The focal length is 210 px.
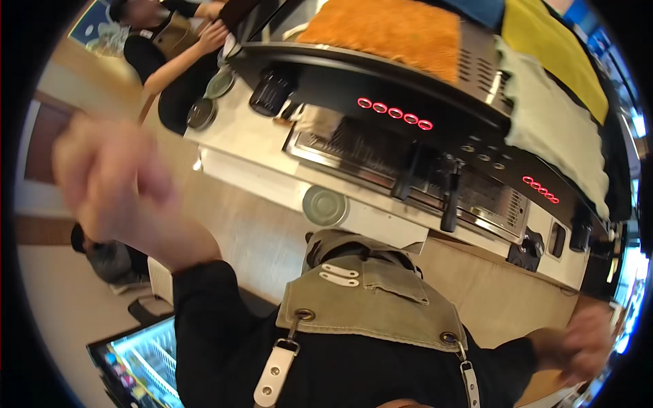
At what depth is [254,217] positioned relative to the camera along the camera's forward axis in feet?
5.108

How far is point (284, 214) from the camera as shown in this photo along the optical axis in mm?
1541

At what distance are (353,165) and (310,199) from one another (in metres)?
0.234

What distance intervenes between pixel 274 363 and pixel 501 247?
2.405ft

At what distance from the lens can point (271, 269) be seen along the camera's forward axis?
1.542 m

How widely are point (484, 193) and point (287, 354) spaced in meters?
0.540

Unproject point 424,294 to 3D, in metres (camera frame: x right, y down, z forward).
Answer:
(0.150, 0.149, 0.304)

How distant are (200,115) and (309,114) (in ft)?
1.768

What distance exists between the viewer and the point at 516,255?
516mm

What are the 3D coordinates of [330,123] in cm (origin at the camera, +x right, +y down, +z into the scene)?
(-1.1, -18.8, 45.2)

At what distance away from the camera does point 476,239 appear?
0.548 meters

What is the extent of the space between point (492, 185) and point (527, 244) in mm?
336

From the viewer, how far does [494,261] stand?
4.291ft

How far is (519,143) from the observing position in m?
0.146

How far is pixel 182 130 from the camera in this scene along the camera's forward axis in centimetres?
67.4

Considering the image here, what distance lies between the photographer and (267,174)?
2.395 ft

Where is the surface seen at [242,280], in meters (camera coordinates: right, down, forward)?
(-0.779, 0.628, 1.563)

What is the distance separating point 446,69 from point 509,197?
46.9 cm
